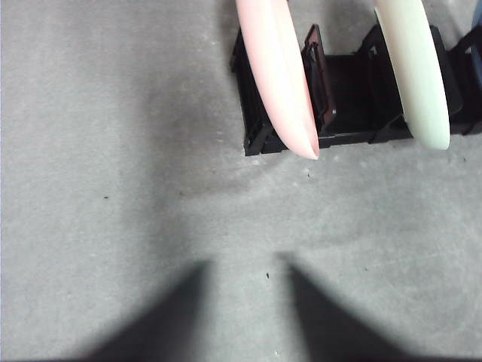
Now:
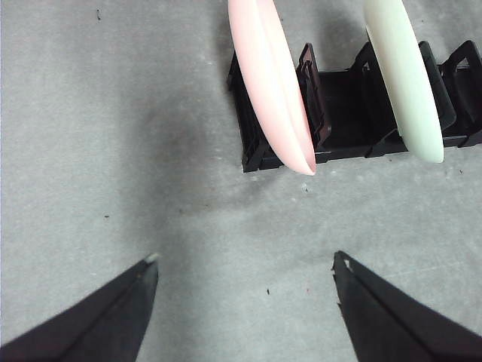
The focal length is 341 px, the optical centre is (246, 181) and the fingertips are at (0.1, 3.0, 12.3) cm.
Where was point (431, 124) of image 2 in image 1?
[439, 110]
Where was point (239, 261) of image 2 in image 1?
[239, 244]
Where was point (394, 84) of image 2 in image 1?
[402, 68]
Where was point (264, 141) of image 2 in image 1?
[268, 124]
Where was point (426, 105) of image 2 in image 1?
[434, 91]
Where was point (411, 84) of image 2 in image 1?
[420, 69]
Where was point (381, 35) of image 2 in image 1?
[392, 18]
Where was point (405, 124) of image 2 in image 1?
[412, 111]
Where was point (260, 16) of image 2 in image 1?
out of view
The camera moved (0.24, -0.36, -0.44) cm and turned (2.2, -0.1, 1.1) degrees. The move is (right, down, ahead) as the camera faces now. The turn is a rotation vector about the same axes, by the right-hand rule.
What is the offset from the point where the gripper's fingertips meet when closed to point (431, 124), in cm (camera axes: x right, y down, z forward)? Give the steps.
In image 1: (439, 110)
Lens distortion: small
Without the rotation = (439, 110) rotated by (-2.2, 0.1, -1.1) degrees = (437, 120)
Parallax in x = 437 - 431 = 6 px, too small to triangulate
Depth: about 29.4 cm
Right of the camera: about 15.8 cm
Down from the camera: about -4.8 cm
From the fingertips = (right, down, depth) - fingertips = (15.8, -4.8, 29.4) - (0.1, 3.0, 12.3) = (15.7, -7.8, 17.1) cm
Would the fingertips close on that exact spot? no
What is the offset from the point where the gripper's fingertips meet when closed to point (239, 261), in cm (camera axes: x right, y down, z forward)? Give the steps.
In image 1: (239, 244)
Lens distortion: small
Without the rotation = (239, 244) rotated by (-2.2, 0.1, -1.1) degrees = (241, 258)
Parallax in y = 258 - 261 = -3 px, too small to triangulate
Depth: about 35.6 cm
Right of the camera = (x - centre x) * depth / focal length = (239 - 246) * 35.6 / 341 = -0.7 cm
Down from the camera = (y - centre y) * depth / focal length = (261 - 181) * 35.6 / 341 = 8.4 cm
From the fingertips = (right, down, depth) - fingertips = (-0.7, 8.4, 35.6) - (0.1, 3.0, 12.3) = (-0.8, 5.4, 23.3) cm
Would the fingertips close on that exact spot? no
